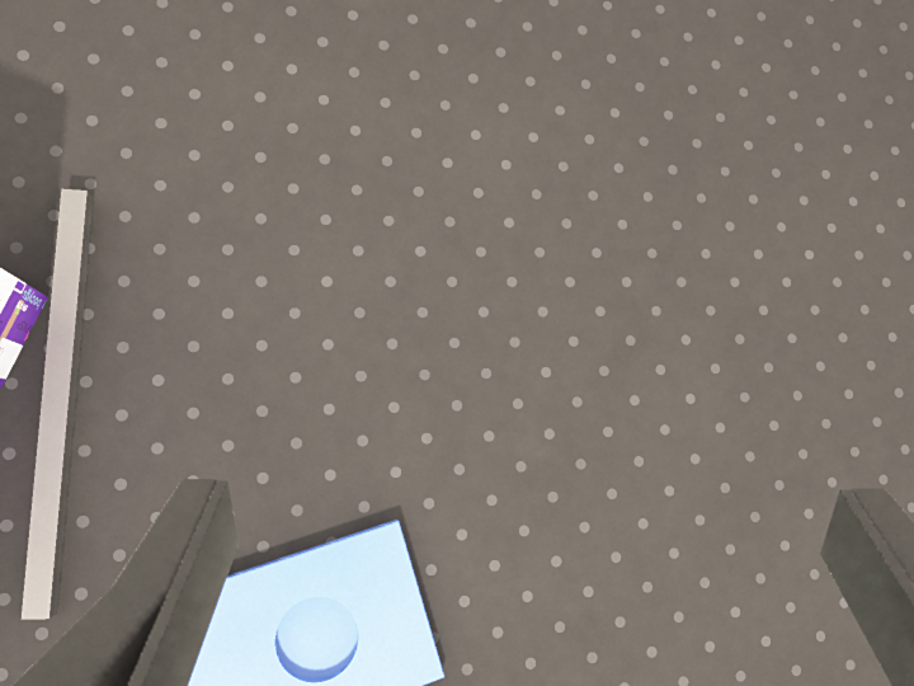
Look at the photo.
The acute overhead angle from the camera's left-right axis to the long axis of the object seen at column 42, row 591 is 89°.
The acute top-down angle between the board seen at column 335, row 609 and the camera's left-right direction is 17°.
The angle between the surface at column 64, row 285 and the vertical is 90°.
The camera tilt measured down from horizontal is 77°.
